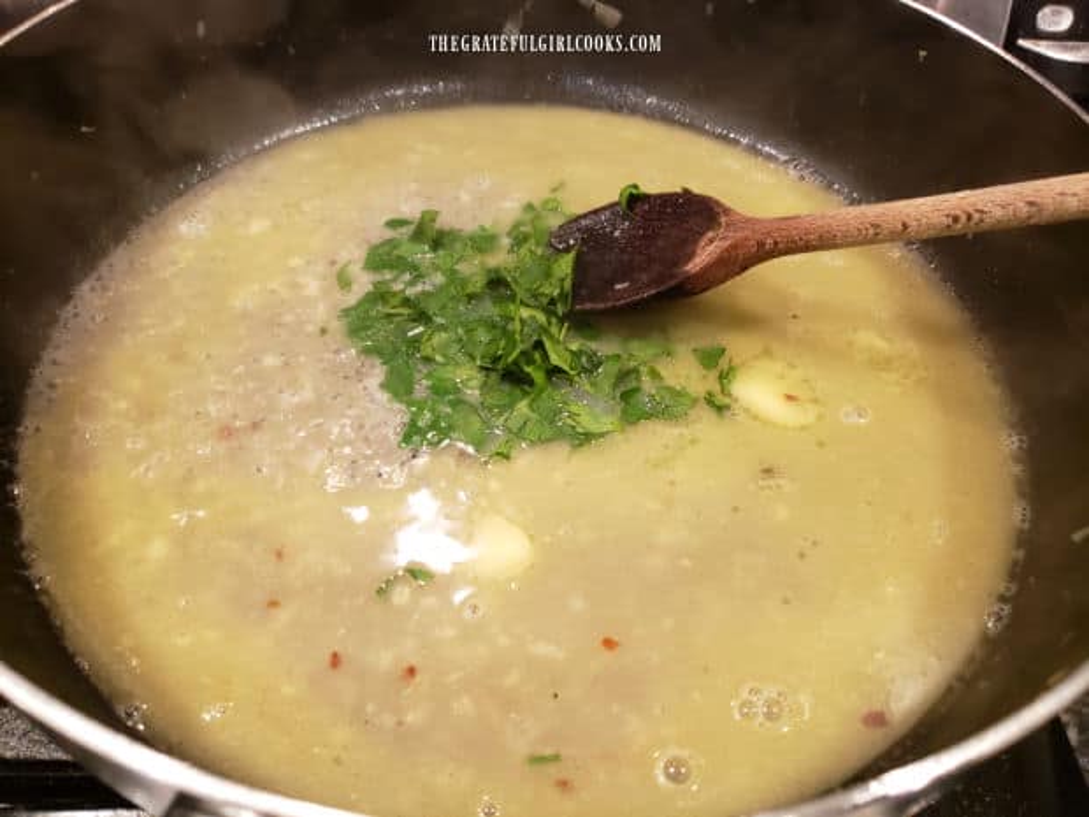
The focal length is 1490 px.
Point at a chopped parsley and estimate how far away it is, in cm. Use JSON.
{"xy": [499, 339], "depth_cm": 36.6}
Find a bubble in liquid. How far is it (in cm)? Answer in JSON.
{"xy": [770, 707], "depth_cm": 31.7}
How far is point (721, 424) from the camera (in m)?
0.36
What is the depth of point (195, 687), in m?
0.32
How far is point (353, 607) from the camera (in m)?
0.33
